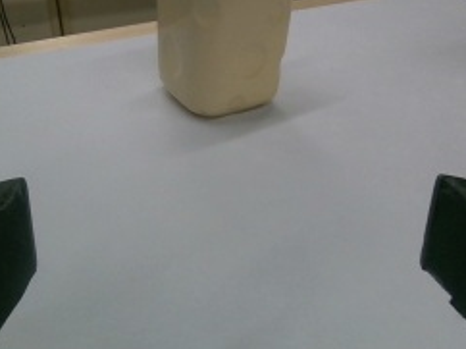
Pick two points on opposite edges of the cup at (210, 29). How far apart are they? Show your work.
True span ≈ 9.5 cm
Endpoints: (158, 29), (287, 29)
Span in pixels = 287 − 158 = 129 px
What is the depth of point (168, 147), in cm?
29.2
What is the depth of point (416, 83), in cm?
38.4
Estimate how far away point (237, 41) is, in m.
0.286
